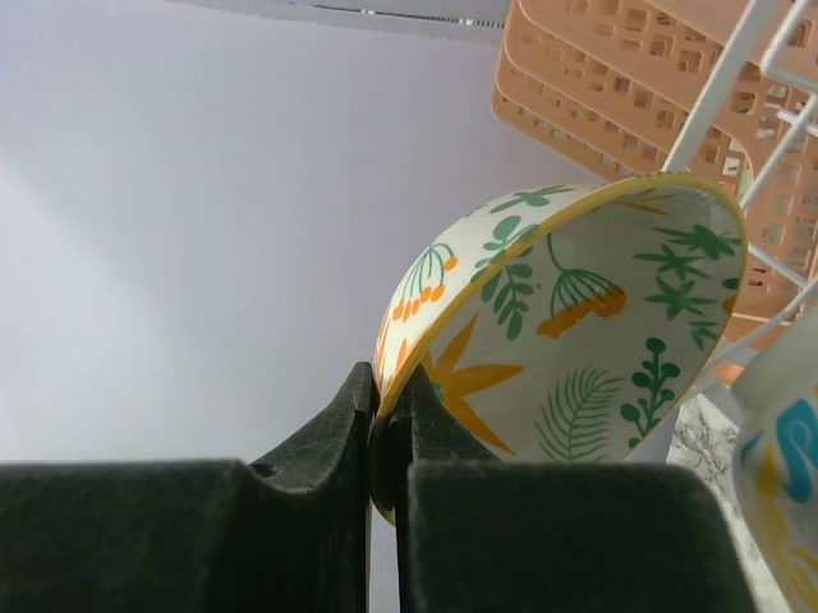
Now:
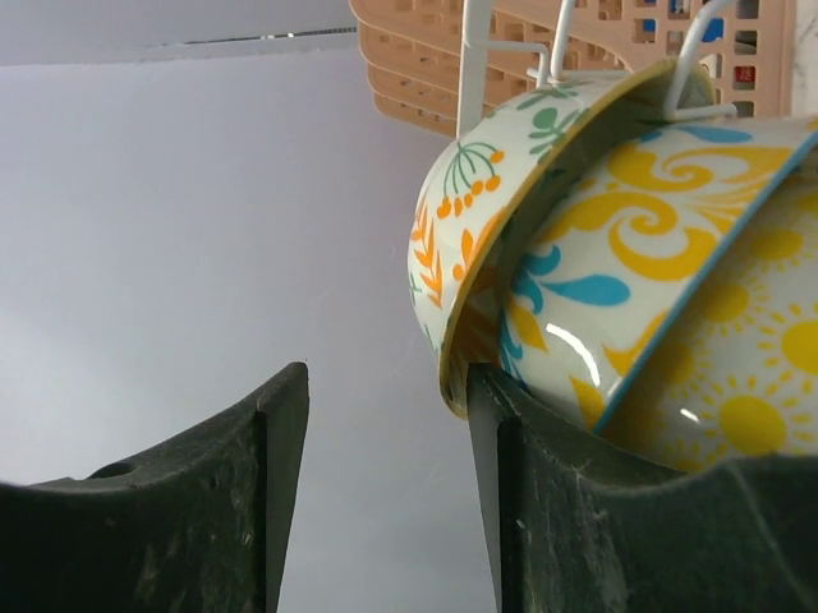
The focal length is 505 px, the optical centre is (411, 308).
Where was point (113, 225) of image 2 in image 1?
[201, 174]
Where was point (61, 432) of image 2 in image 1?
[108, 367]
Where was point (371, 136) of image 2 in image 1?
[480, 136]
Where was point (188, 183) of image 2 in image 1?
[284, 147]
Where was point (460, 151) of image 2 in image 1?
moved
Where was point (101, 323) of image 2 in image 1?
[169, 269]
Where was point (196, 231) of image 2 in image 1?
[281, 197]
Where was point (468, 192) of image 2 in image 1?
moved
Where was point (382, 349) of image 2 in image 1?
hidden
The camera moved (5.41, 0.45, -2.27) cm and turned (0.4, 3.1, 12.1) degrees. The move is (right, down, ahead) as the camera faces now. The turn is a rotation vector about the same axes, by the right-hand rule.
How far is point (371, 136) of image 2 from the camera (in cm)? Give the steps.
Match in image 1: (480, 136)
Lens distortion: small
Corrected for the turn = (480, 136) rotated by (-0.4, -3.1, -12.1) degrees = (416, 133)
Disparity in x = 416 - 371 = 45 px
Pixels from centre = 416 - 411 = 5 px
Depth = (focal length * move right - pixels from centre * move ahead) / disparity = (505 * 5.41 - 5 * (-2.27)) / 45 = (2732.05 - (-11.35)) / 45 = 2743.4 / 45 = 61.0 cm
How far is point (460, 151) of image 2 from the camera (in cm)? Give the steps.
Match in image 1: it moved, so can't triangulate
Depth by eye ≈ 13.9 cm
